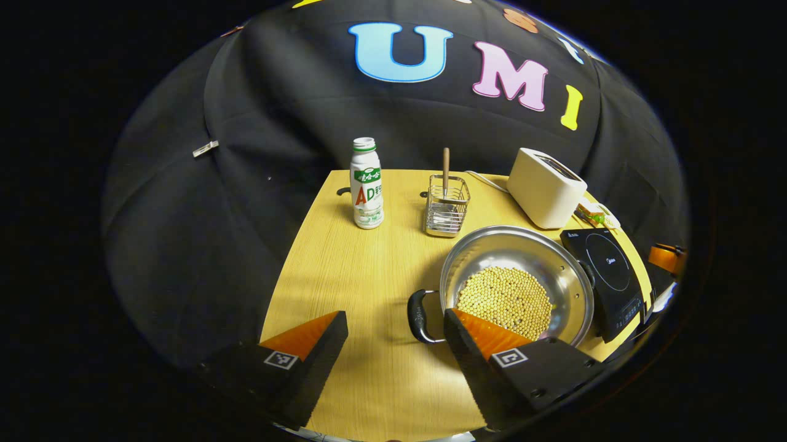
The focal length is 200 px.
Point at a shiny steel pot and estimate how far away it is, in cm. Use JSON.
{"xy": [504, 246], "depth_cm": 31.8}
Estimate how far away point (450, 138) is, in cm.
65.0
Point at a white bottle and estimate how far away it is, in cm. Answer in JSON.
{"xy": [364, 163], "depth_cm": 30.8}
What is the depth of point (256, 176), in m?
0.54
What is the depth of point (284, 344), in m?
0.08
